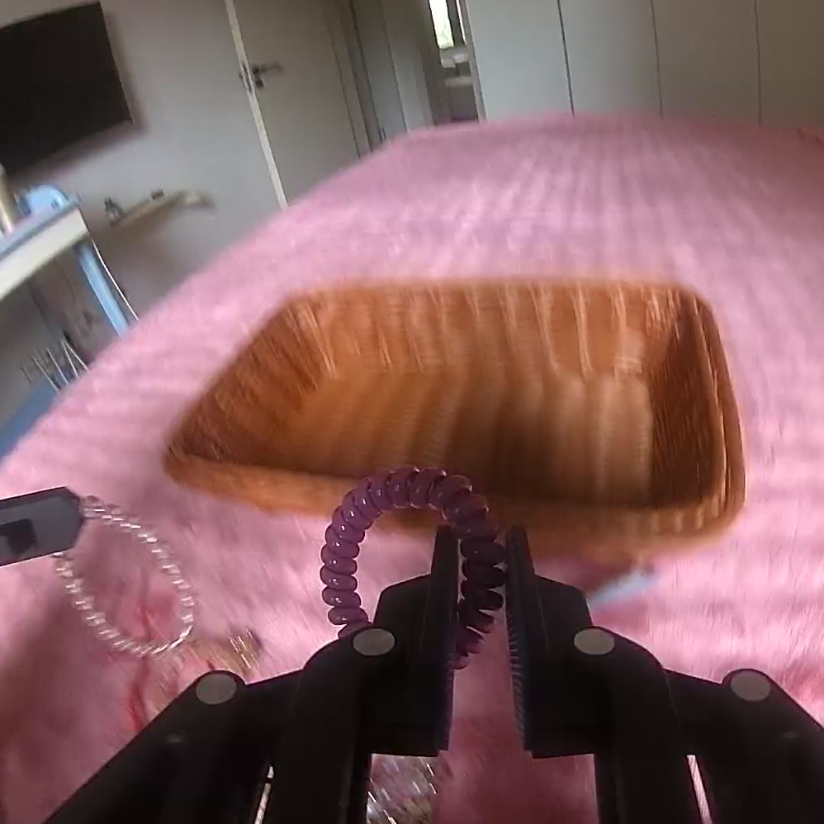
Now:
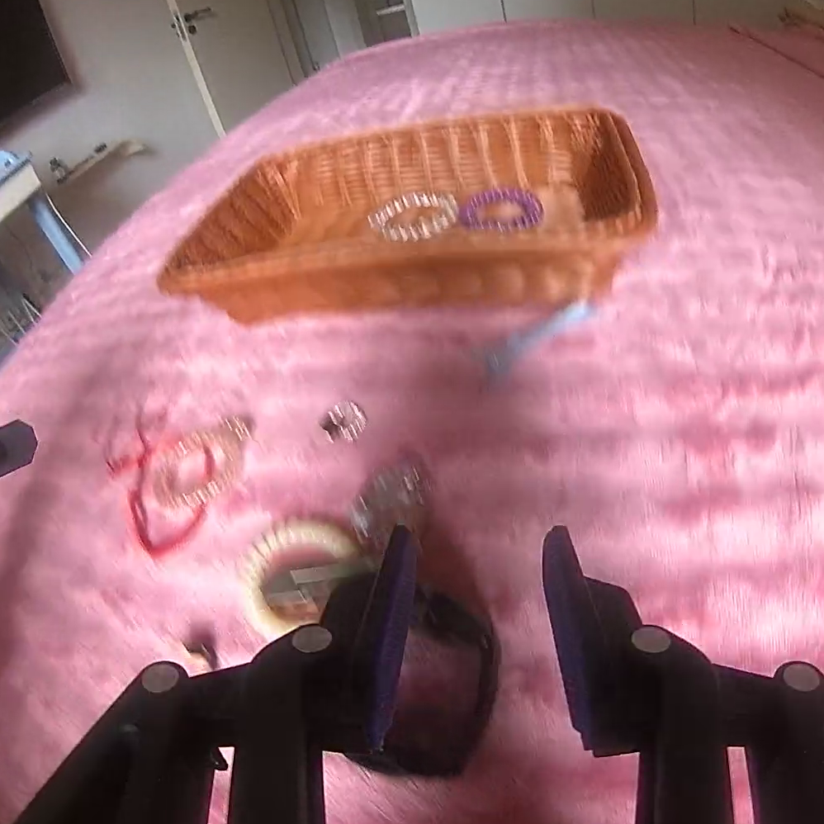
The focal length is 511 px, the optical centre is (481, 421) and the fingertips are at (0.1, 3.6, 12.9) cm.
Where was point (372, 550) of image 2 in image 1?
out of view
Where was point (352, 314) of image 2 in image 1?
[378, 529]
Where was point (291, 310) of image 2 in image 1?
[313, 509]
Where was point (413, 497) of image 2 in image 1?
[426, 788]
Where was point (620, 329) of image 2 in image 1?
[677, 603]
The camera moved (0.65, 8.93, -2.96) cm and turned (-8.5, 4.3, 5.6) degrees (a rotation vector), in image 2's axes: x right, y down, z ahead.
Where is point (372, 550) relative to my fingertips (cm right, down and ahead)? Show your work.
Match in image 1: out of view, so can't triangulate
Estimated depth ≈ 19.6 cm
Right of the camera ≈ -4.3 cm
Down from the camera ≈ 5.1 cm
Offset = (right, down, depth) - fingertips = (-4.3, 5.1, 19.6) - (0.1, 3.6, 12.9) = (-4.4, 1.5, 6.7) cm
If I closed now, would that point be between the fingertips? no
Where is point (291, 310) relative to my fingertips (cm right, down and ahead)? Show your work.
Match in image 1: (313, 509)
Lens distortion: too large to triangulate
Estimated depth ≈ 29.0 cm
Right of the camera ≈ -11.5 cm
Down from the camera ≈ -6.8 cm
Offset = (right, down, depth) - fingertips = (-11.5, -6.8, 29.0) - (0.1, 3.6, 12.9) = (-11.6, -10.4, 16.1) cm
If I closed now, would that point be between the fingertips? no
